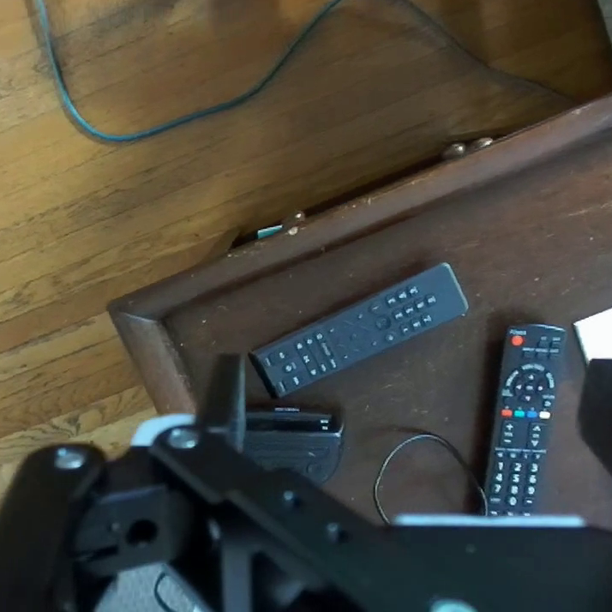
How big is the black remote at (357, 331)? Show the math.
Actual span ≈ 17.6 cm
Edges: (261, 376), (458, 285)
Apparent span = √((458 - 261)² + (376 - 285)²) = 217 px
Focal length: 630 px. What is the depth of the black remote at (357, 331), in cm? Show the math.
Distance from the camera = focal length · actual span / apparent span = 630 · 17.6 / 217 = 51.1 cm
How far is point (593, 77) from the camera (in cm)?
110.6
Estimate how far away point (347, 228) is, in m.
0.494
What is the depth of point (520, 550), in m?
0.090
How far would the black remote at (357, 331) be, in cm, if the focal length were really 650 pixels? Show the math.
Distance from the camera = focal length · actual span / apparent span = 650 · 17.6 / 217 = 52.7 cm
